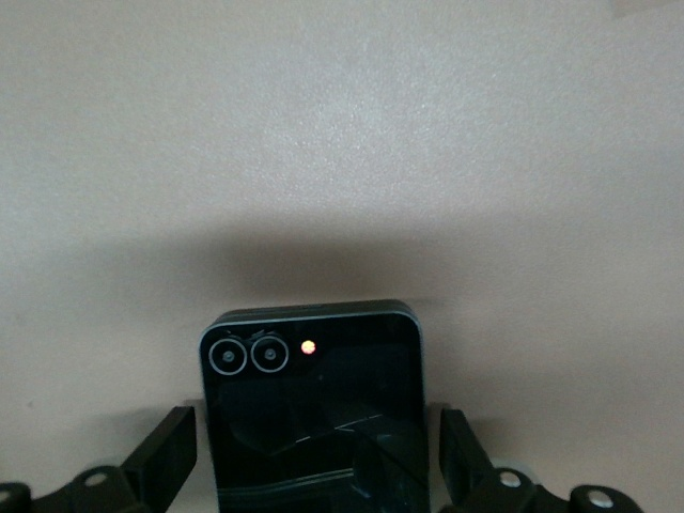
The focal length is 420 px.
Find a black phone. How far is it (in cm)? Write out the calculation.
Pixel: (314, 395)
Edges: (207, 416), (424, 405)
Span in pixels = sqrt((424 - 207)^2 + (416 - 405)^2) = 217 px
Physical span: about 6.9 cm
Depth = focal length * physical span / span in pixels = 420 * 6.9 / 217 = 13.4 cm
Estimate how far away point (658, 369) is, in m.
0.144
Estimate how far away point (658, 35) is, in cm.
13.0
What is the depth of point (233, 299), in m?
0.140
